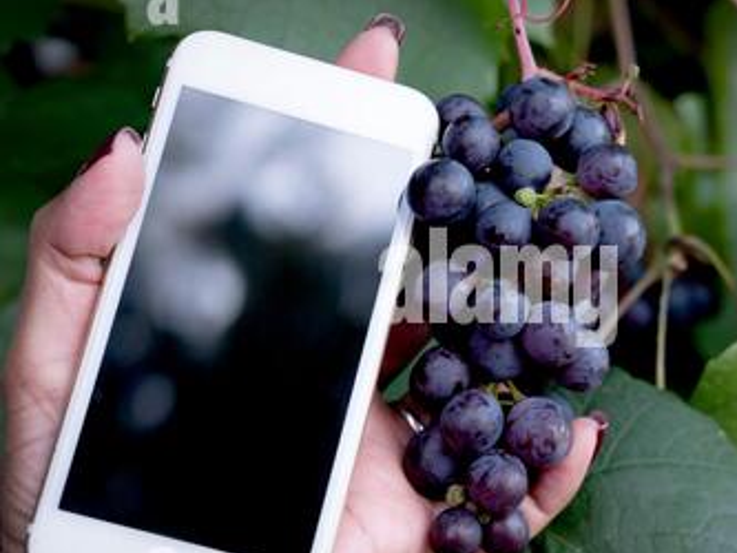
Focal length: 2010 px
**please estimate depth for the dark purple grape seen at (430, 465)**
roughly 51.0 centimeters

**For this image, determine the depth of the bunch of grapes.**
roughly 50.1 centimeters

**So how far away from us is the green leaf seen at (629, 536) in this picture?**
roughly 54.8 centimeters

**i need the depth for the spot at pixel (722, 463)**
roughly 55.7 centimeters

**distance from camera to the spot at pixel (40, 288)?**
roughly 51.3 centimeters

